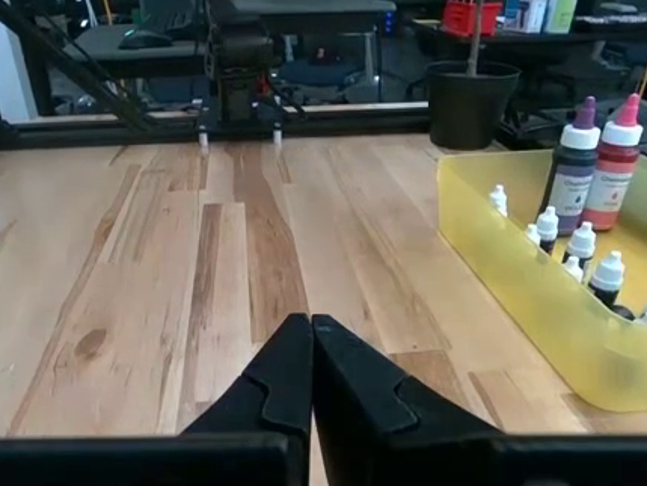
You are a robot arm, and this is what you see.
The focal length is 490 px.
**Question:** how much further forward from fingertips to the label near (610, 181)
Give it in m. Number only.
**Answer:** 0.326

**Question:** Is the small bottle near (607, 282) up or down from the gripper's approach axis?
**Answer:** down

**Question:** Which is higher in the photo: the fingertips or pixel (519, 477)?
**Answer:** the fingertips

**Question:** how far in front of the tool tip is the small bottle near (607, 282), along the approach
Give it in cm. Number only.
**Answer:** 20.7

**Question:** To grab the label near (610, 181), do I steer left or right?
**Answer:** right

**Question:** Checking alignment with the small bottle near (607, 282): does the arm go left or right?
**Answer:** right

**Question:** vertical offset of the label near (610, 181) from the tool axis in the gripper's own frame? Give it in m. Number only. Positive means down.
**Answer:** 0.038

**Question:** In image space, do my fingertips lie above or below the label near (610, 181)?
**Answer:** below

